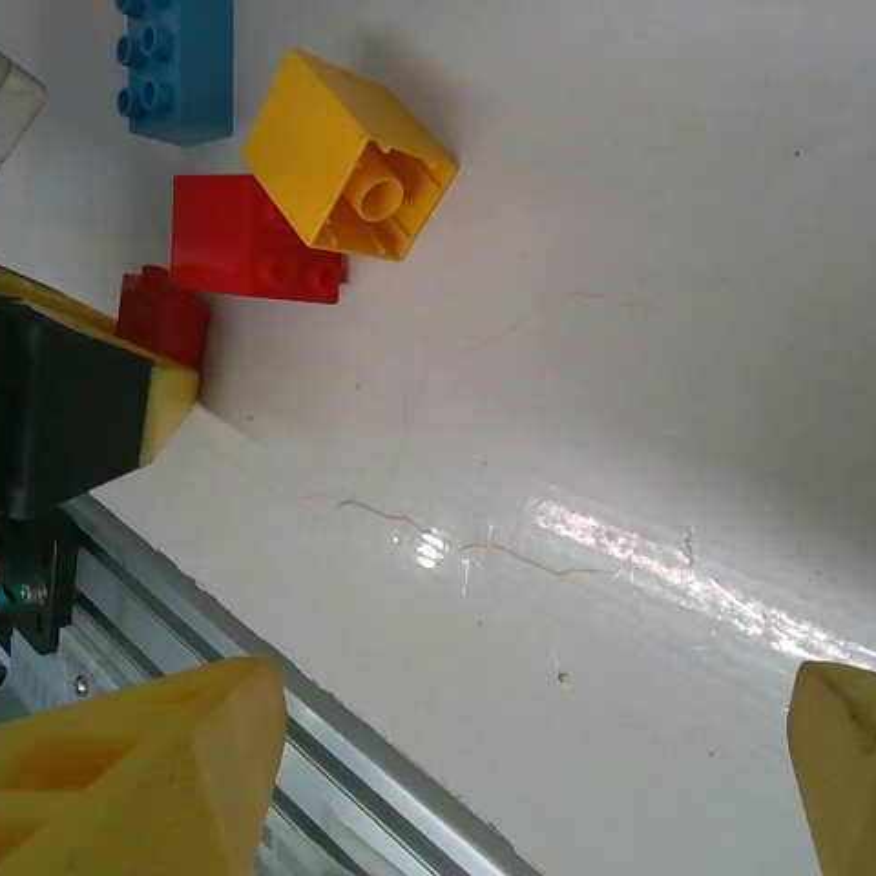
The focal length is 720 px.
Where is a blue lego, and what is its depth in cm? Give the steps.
Position in the image: (176, 50)
Opposite edges: (128, 73), (232, 73)
Apparent span = 232 - 128 = 104 px
Physical span ≈ 3.5 cm
Depth = focal length · physical span / apparent span = 720 · 3.5 / 104 = 24.2 cm
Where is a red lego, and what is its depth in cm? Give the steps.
Position in the image: (236, 247)
Opposite edges: (252, 297), (262, 189)
Apparent span = √((262 - 252)² + (297 - 189)²) = 108 px
Physical span ≈ 2.8 cm
Depth = focal length · physical span / apparent span = 720 · 2.8 / 108 = 18.7 cm
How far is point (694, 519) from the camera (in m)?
0.154
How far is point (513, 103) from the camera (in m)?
0.172
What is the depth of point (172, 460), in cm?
27.7
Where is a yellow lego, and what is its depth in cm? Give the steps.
Position in the image: (338, 154)
Opposite edges: (256, 123), (433, 206)
Apparent span = √((433 - 256)² + (206 - 123)²) = 195 px
Physical span ≈ 4.8 cm
Depth = focal length · physical span / apparent span = 720 · 4.8 / 195 = 17.7 cm
